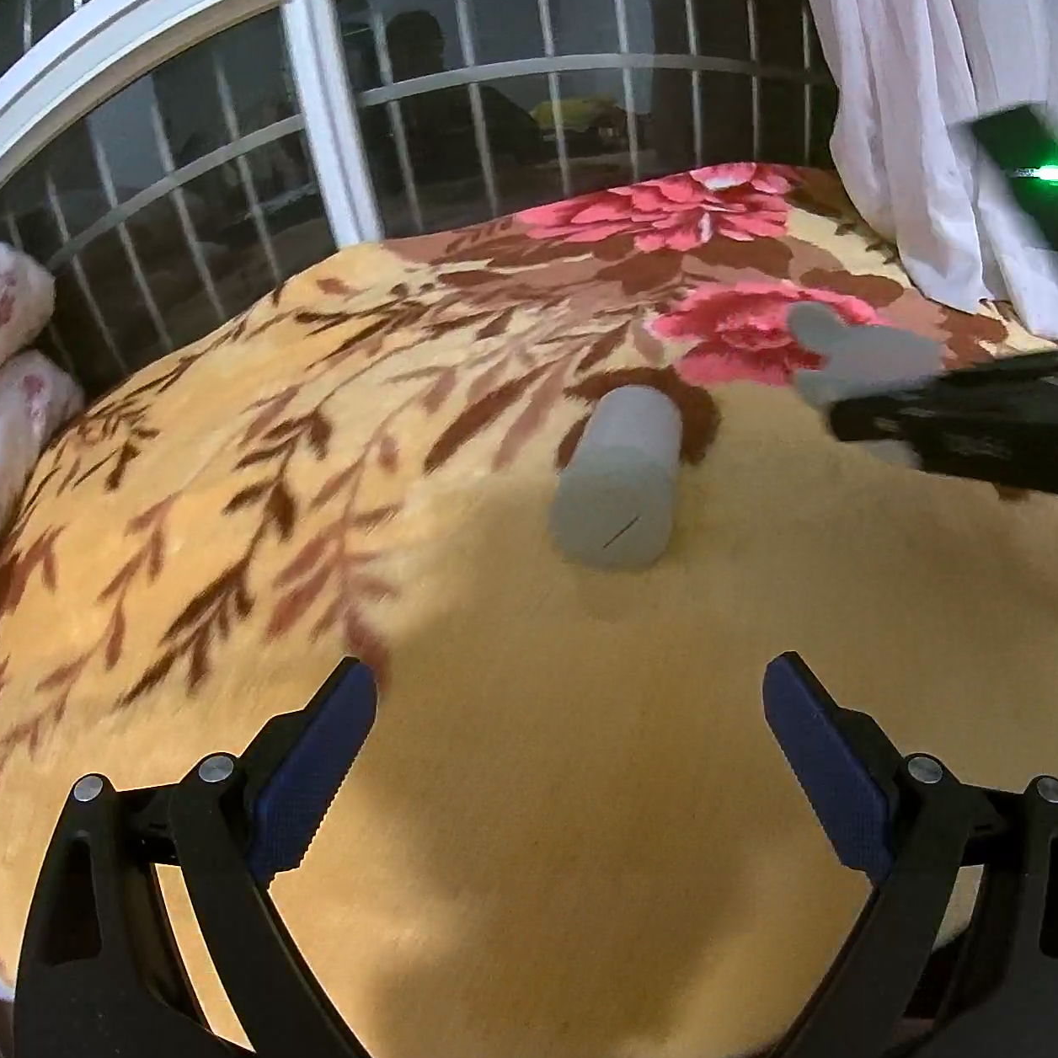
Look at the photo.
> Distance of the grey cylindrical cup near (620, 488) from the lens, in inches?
about 7.6 inches
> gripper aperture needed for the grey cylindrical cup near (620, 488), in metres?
about 0.046 metres
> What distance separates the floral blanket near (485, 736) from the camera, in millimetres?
about 152 millimetres
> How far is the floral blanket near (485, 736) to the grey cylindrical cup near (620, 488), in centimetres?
about 10.0 centimetres
